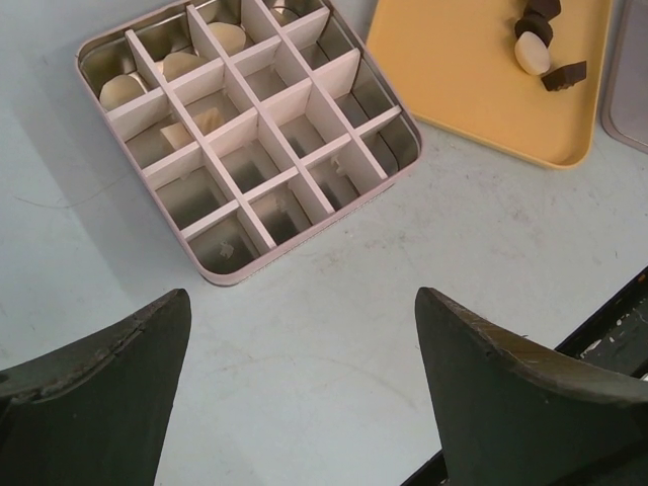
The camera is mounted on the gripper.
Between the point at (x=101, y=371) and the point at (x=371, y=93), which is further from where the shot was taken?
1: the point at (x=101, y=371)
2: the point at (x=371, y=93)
2
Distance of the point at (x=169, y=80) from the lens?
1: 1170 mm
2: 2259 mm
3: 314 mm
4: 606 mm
3
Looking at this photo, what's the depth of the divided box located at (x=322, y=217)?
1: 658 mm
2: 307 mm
2
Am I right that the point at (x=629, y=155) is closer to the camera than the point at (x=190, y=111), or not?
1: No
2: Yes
1
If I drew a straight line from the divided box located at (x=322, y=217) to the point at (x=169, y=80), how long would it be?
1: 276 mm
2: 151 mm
2
